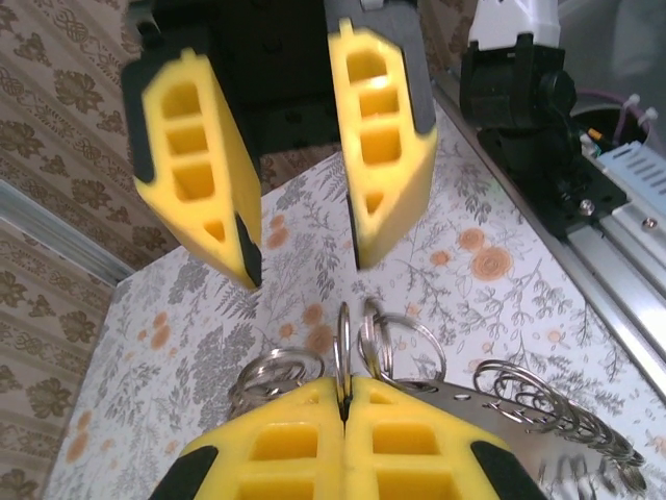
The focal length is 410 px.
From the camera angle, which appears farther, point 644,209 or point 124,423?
point 124,423

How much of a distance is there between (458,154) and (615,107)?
0.569 ft

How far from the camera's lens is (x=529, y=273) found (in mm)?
377

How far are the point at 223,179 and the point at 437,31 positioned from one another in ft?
2.104

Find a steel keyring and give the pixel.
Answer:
(342, 349)

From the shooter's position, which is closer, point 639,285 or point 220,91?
point 220,91

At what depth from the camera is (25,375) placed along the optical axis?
632 mm

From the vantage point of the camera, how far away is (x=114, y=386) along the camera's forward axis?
2.005 feet

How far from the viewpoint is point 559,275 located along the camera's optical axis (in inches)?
14.20

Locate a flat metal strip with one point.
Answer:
(510, 425)

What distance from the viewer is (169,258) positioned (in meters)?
0.774

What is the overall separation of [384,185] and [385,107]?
0.083 ft

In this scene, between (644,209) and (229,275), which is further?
(644,209)

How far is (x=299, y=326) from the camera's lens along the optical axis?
1.602ft

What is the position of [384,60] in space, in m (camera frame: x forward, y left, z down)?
(0.110, -0.013, -0.052)

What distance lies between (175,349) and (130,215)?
33.8cm

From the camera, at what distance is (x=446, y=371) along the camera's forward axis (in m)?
0.360

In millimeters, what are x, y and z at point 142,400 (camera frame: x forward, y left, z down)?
(558, 270, 208)

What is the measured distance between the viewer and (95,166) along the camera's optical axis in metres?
0.709
